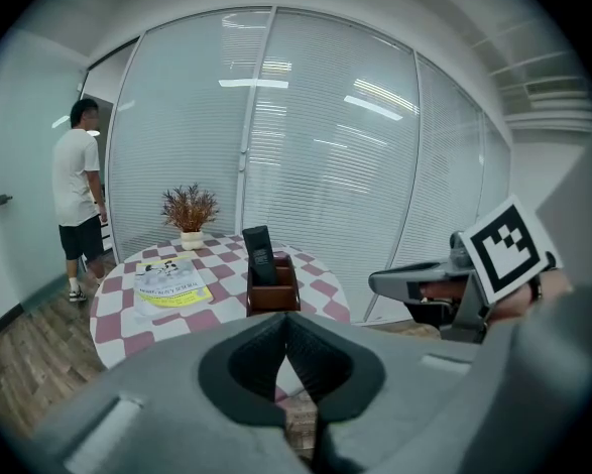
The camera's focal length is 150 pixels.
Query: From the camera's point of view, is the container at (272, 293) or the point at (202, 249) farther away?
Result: The point at (202, 249)
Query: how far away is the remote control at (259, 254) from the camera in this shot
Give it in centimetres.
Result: 29.2 cm
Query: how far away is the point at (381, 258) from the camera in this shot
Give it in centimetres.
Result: 102.0 cm
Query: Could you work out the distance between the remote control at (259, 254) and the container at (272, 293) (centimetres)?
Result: 8.7 cm
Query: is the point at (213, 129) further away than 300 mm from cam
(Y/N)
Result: Y
